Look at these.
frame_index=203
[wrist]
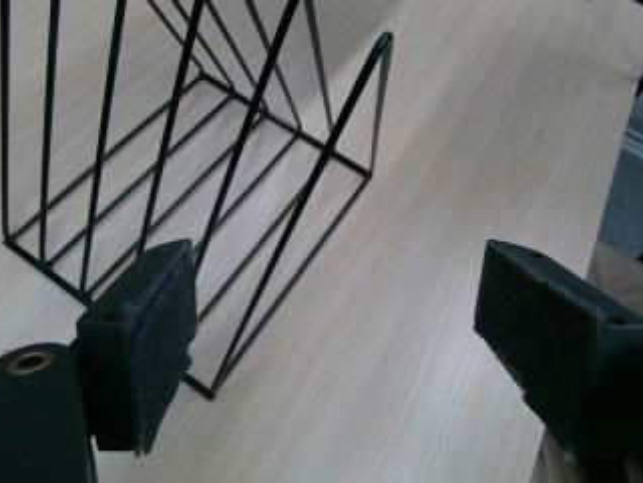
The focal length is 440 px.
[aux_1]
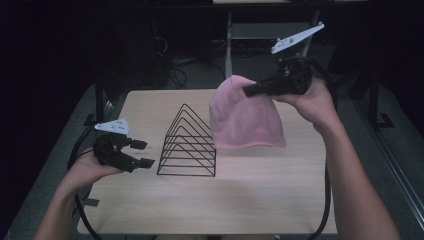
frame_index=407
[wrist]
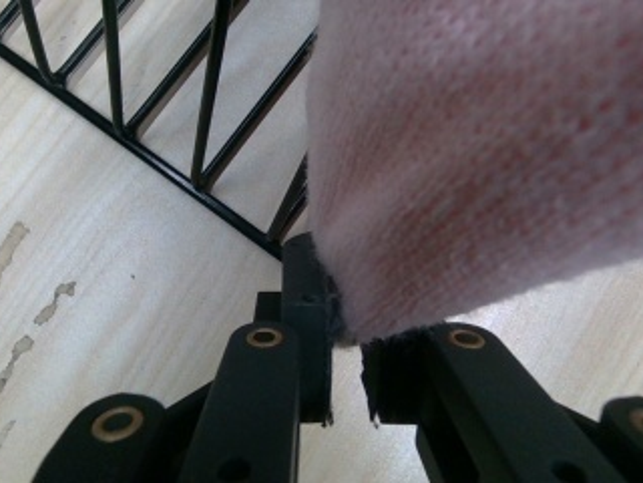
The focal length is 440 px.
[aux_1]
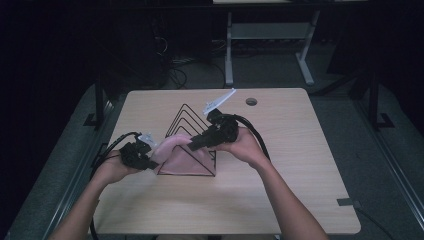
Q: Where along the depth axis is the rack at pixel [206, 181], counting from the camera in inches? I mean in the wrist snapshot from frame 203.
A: The camera is 12.0 inches from the rack at pixel [206, 181].
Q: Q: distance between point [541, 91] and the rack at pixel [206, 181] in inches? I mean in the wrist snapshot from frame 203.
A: Looks like 12.5 inches.
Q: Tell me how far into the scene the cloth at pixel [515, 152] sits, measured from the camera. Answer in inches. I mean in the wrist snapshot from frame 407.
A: 2.2 inches from the camera.
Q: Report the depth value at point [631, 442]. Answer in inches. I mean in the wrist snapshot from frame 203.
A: It's 2.8 inches away.
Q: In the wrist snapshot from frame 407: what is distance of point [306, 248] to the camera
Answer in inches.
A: Looks like 3.9 inches.
